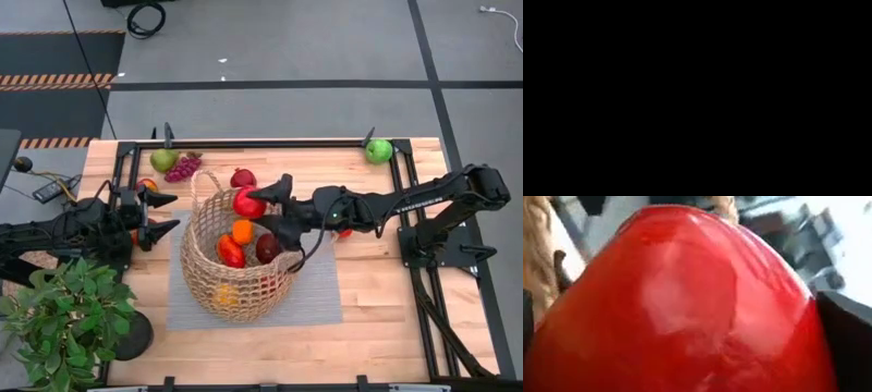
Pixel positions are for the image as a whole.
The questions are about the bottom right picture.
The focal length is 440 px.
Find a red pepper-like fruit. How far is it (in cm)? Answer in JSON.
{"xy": [681, 341], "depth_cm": 8.0}
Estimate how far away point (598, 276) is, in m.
0.091
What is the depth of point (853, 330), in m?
0.089
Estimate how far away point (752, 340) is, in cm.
8.3
